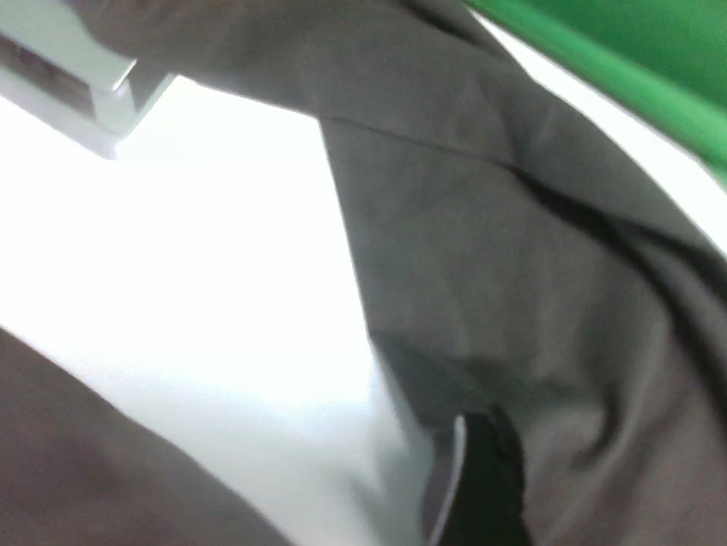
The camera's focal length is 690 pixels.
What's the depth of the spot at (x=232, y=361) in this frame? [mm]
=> 247 millimeters.
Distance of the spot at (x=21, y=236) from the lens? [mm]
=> 259 millimeters.
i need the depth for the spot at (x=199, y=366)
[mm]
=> 247 millimeters.
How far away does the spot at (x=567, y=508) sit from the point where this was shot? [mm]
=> 223 millimeters.
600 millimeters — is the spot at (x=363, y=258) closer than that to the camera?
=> Yes.
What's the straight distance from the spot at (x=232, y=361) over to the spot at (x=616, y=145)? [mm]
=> 161 millimeters.
